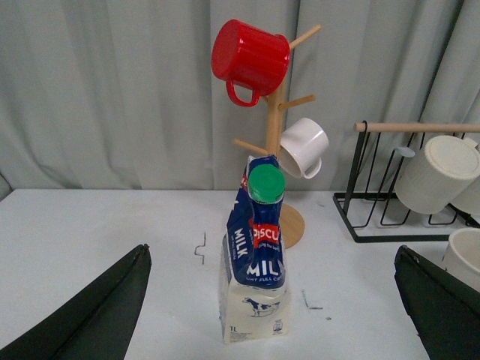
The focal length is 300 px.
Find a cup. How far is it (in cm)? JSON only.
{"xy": [250, 58], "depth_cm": 32.4}
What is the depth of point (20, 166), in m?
0.566
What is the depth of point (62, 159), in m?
0.553
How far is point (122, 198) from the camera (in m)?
0.587
